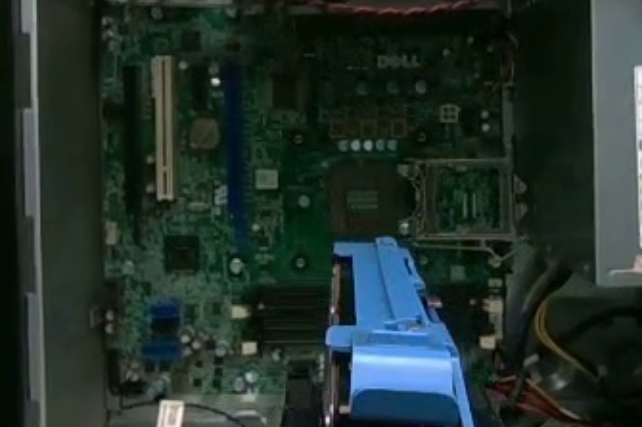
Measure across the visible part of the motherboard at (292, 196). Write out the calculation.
Physical span ≈ 24.7 cm
Edge pixels: (104, 199), (518, 193)
Span in pixels = √((518 − 104)² + (199 − 193)²) = 414 px
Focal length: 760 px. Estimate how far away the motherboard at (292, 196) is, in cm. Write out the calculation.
Depth = focal length × physical span / span in pixels = 760 × 24.7 / 414 = 45.3 cm
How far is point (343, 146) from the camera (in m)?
0.45
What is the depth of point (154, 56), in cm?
45.8
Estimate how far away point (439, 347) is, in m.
0.14
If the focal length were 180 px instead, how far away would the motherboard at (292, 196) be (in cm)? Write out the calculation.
Depth = focal length × physical span / span in pixels = 180 × 24.7 / 414 = 10.7 cm
